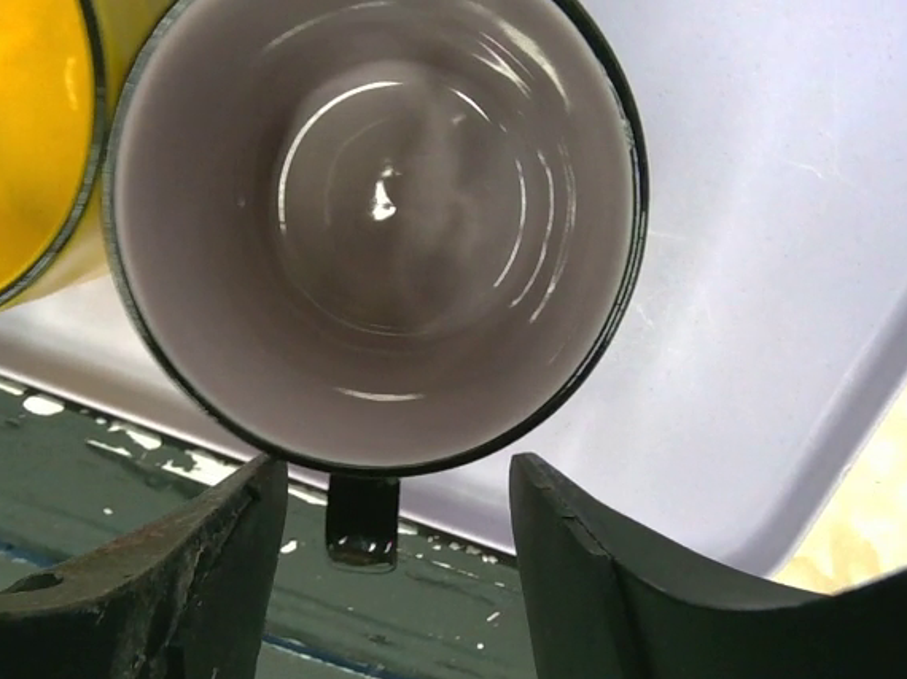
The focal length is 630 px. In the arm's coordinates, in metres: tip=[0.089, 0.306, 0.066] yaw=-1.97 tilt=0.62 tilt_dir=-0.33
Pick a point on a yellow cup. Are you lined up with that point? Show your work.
Yellow cup: pixel (13, 80)
Where the gripper would land if lowered vertically: (399, 471)
Error right in the image ≈ -0.106 m
Error up in the image ≈ 0.093 m
Image right, in the arm's axes = (cos(yaw), sin(yaw)) = (cos(-1.97), sin(-1.97)) = (-0.389, -0.921)
Image up, in the arm's axes = (-sin(yaw), cos(yaw)) = (0.921, -0.389)
Move = error right * image right + error up * image up = -0.106 * (-0.389, -0.921) + 0.093 * (0.921, -0.389) = (0.127, 0.061) m
Goal = tip + move = (0.089, 0.306) + (0.127, 0.061) = (0.216, 0.367) m
Length of the move = sqrt(0.127^2 + 0.061^2) = 0.141 m
Lined up (within 0.02 m)? 0.141 >= 0.02, so no
